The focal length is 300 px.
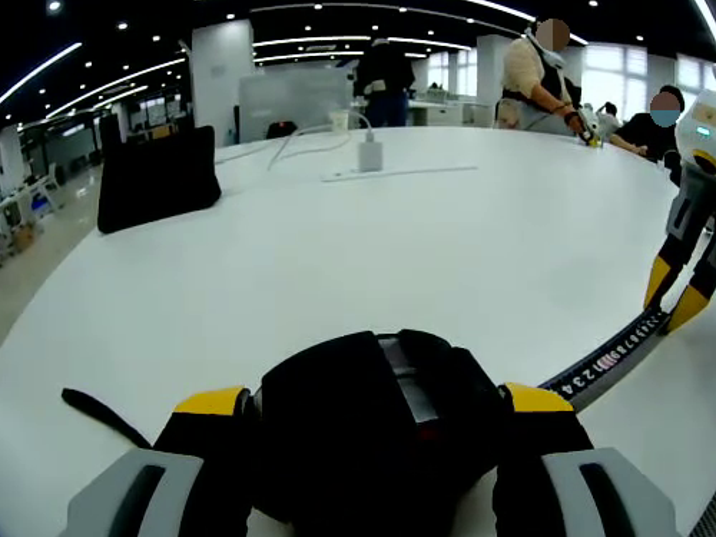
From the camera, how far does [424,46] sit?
479.5 centimetres

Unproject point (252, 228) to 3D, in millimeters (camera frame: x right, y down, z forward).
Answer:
(-128, -47, 349)

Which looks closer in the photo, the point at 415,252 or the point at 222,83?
the point at 415,252

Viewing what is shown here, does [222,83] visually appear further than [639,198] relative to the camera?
Yes

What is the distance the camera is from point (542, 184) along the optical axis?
46.8 centimetres

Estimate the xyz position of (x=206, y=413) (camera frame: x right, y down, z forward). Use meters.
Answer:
(-0.049, 0.047, 0.080)

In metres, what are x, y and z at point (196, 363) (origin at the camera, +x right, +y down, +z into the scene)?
(-0.111, 0.065, 0.180)

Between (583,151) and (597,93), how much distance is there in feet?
17.19

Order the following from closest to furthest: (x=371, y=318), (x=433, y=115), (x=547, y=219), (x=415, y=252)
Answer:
(x=371, y=318), (x=415, y=252), (x=547, y=219), (x=433, y=115)

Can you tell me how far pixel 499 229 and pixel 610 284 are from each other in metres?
0.14

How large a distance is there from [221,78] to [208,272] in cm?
522.4

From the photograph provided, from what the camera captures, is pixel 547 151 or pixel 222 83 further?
pixel 222 83

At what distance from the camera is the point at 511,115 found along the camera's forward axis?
1253 millimetres

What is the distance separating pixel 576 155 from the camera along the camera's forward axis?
2.459ft

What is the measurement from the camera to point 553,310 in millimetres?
201

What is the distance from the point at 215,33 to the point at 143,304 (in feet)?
17.92

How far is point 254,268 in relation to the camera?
0.902ft

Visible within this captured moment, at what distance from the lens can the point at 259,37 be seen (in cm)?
441.3

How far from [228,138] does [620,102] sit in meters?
6.91

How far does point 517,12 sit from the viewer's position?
2962 mm

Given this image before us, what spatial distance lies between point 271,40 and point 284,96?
538.6 cm

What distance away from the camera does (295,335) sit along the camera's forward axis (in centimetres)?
20.2

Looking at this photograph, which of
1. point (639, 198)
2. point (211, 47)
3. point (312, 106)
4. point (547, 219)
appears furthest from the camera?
point (211, 47)
